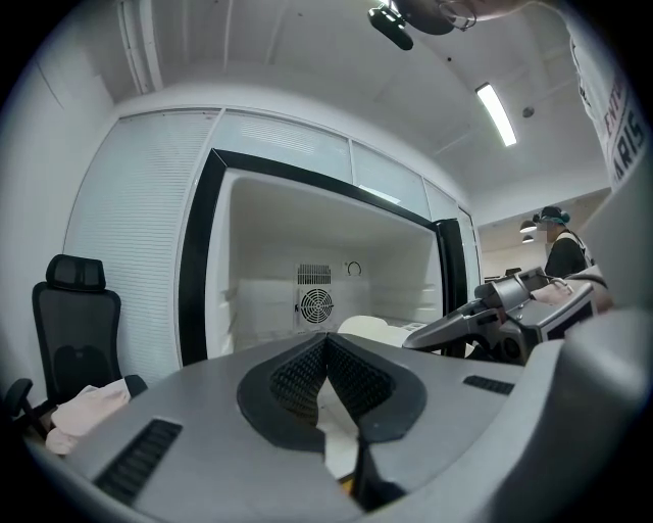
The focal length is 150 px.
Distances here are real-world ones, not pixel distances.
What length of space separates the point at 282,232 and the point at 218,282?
0.506ft

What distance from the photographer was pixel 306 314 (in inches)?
13.14

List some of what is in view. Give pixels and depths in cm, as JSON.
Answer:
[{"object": "plate", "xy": [366, 328], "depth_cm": 18.7}]

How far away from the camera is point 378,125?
141.3cm

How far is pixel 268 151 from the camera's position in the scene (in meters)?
0.840

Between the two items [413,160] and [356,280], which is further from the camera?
[413,160]

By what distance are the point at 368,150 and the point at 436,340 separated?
1583 mm

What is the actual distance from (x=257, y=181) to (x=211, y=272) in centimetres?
8.9

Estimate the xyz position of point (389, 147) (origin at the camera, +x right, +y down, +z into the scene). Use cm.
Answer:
(68.7, -121.9, 139.0)

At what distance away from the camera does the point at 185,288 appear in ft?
0.285

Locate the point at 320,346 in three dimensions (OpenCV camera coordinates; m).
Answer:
(-0.003, 0.059, 0.095)

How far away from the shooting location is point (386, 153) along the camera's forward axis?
1.323m

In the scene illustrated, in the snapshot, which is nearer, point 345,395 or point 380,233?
point 345,395

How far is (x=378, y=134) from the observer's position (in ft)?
4.467

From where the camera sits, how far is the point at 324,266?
1.247 feet

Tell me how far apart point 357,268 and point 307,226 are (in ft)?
0.790

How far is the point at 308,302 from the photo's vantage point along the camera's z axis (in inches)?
13.38
